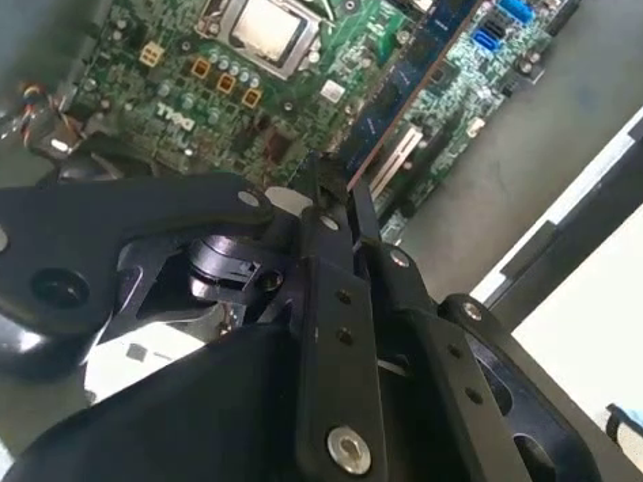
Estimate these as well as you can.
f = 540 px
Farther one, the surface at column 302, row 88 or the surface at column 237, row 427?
The surface at column 302, row 88 is further.
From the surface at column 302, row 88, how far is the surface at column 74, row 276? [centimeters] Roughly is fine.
Looks like 30 cm.
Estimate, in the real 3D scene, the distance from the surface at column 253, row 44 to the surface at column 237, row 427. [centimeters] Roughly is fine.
My estimate is 30 cm.
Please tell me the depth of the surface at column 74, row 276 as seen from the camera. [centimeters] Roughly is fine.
The surface at column 74, row 276 sits about 7 cm away.
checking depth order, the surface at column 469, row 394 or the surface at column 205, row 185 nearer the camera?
The surface at column 469, row 394 is closest.
